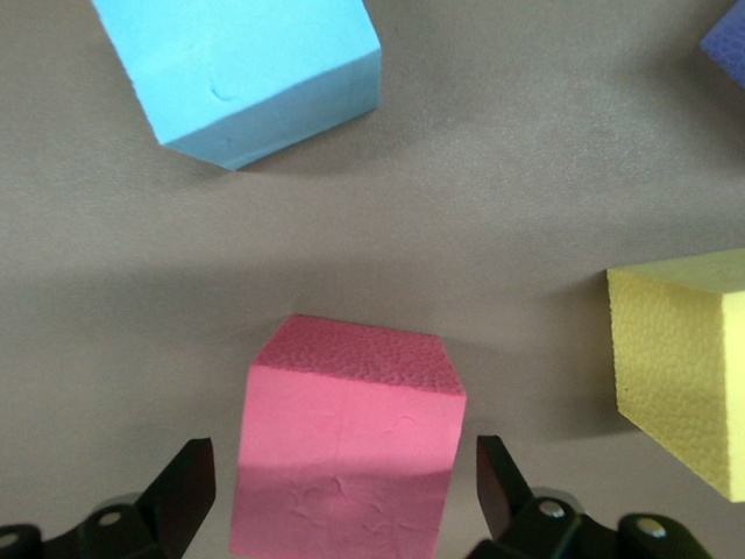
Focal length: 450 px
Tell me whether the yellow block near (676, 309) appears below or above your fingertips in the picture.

above

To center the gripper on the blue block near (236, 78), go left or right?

left

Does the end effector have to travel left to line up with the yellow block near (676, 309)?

no

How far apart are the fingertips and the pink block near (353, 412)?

0.05 metres

